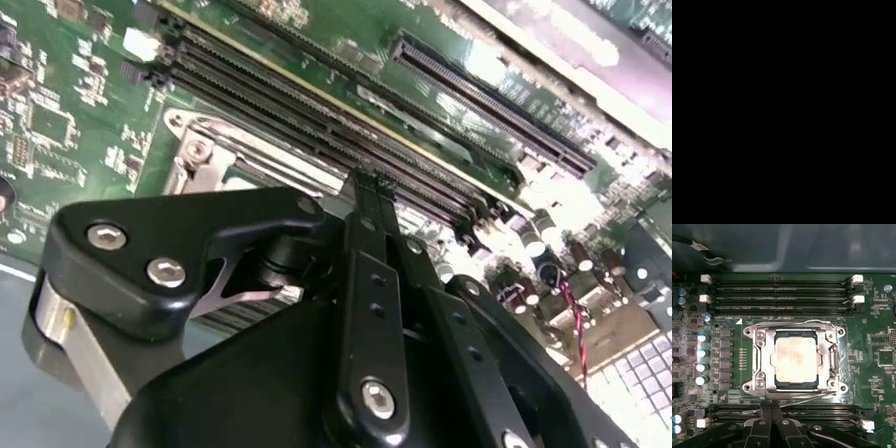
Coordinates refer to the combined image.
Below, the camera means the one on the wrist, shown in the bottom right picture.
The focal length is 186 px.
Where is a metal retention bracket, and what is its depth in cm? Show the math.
Location: (759, 359)
Endpoints: (752, 362), (838, 359)
Apparent span = sqrt((838 - 752)^2 + (362 - 359)^2) = 86 px
Real span: about 8.4 cm
Distance from the camera = focal length * real span / apparent span = 186 * 8.4 / 86 = 18.2 cm
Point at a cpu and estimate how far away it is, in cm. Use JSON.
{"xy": [795, 359], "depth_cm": 17.7}
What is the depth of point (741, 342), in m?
0.187
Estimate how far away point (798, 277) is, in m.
0.193
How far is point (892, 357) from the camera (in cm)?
18.4
